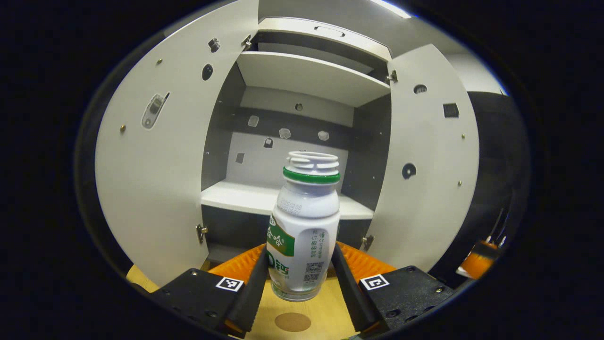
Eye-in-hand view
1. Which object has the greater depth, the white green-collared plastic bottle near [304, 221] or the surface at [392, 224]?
the surface at [392, 224]
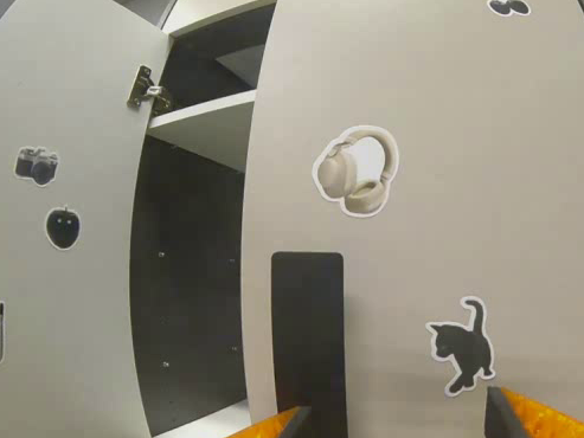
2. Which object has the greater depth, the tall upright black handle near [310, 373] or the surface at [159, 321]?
the surface at [159, 321]
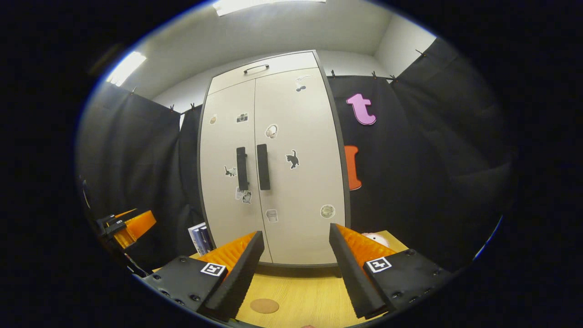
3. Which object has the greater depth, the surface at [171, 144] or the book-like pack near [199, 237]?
the surface at [171, 144]
